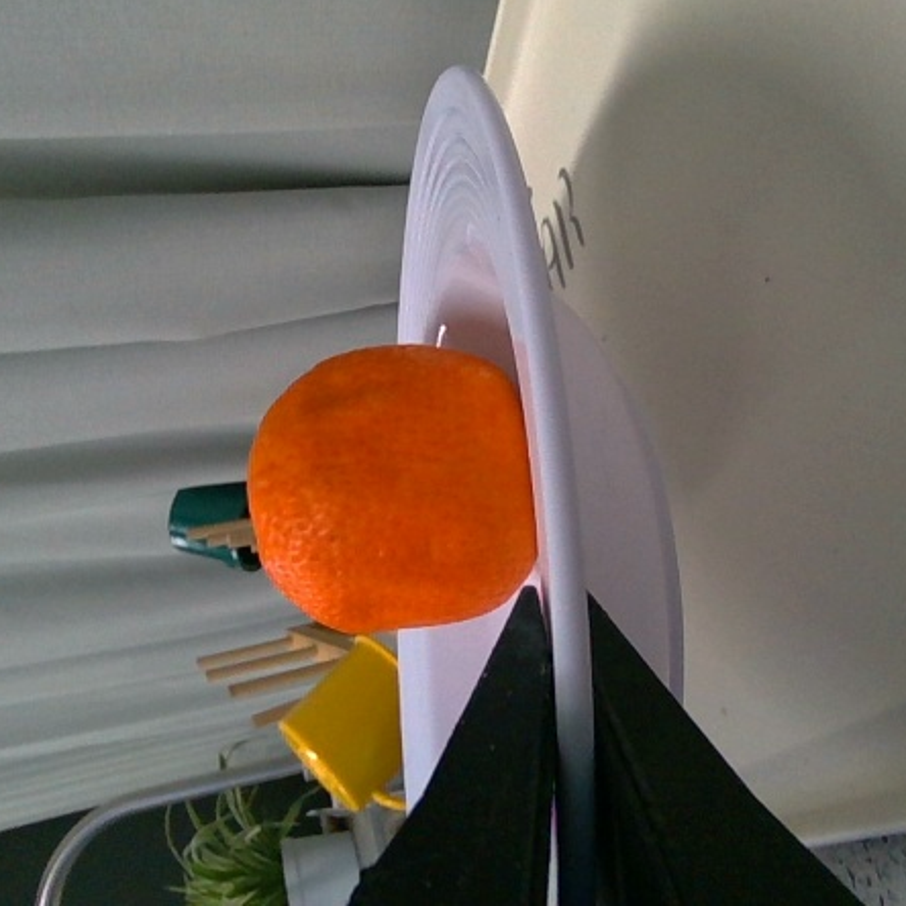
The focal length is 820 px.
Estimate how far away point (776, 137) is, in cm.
16.1
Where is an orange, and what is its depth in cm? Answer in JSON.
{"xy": [388, 476], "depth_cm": 13.8}
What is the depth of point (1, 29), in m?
0.27
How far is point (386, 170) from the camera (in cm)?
38.5
